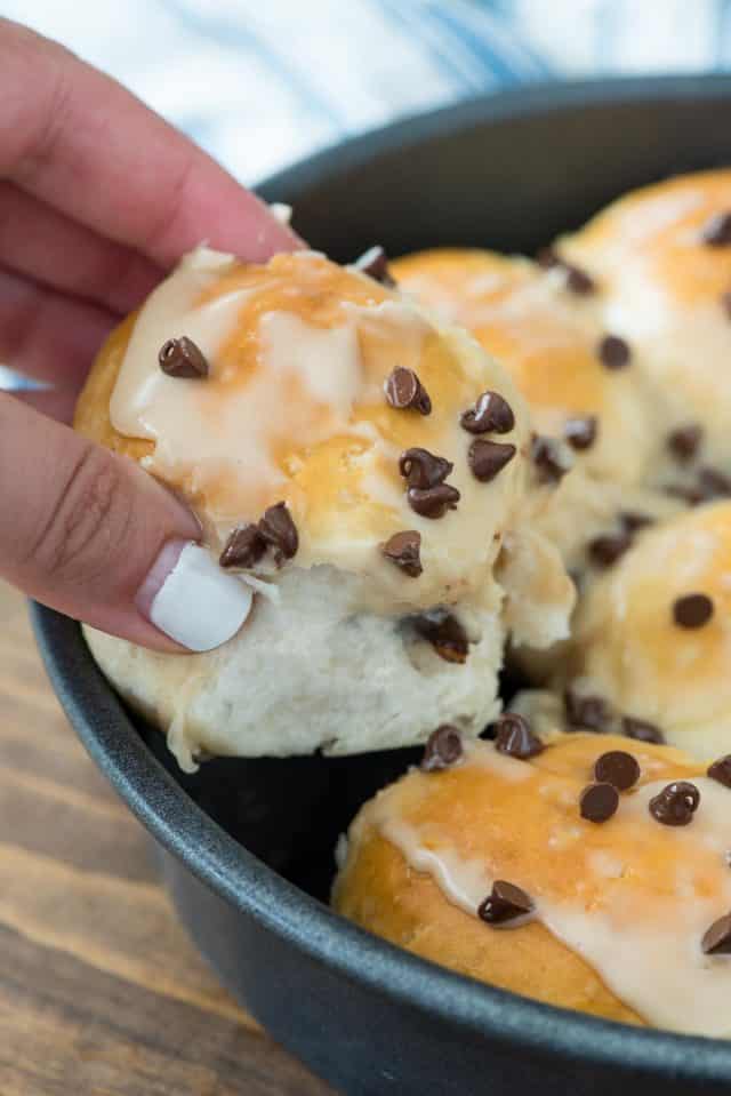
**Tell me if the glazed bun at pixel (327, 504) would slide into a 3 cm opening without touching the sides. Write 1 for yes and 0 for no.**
0

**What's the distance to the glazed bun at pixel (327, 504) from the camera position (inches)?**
About 11.0 in

